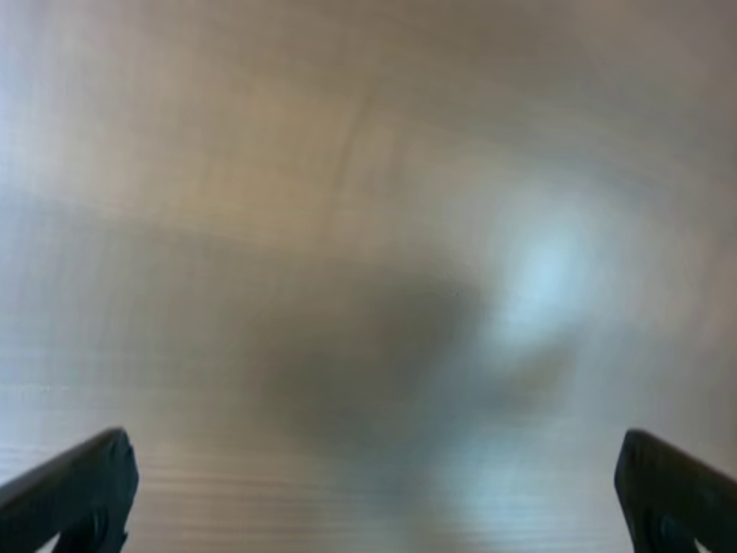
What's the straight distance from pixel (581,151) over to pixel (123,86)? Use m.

Looks like 0.314 m.

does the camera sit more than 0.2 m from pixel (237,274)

Yes.

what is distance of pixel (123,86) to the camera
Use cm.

Its depth is about 25.7 cm.

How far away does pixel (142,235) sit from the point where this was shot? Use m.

About 0.270 m.

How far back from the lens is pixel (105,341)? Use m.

Looks like 0.269 m.

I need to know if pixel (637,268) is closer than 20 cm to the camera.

No.

